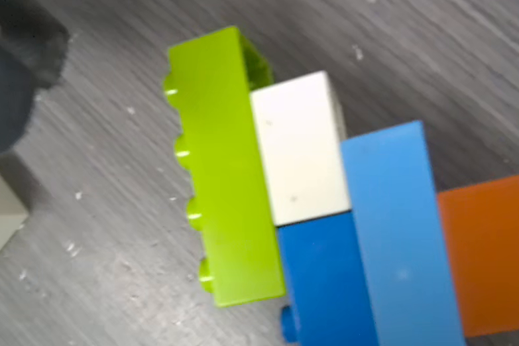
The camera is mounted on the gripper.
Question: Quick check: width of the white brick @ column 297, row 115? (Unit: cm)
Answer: 1.9

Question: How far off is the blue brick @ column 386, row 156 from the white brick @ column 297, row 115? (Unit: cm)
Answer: 2.2

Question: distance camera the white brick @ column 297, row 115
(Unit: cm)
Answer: 10.2

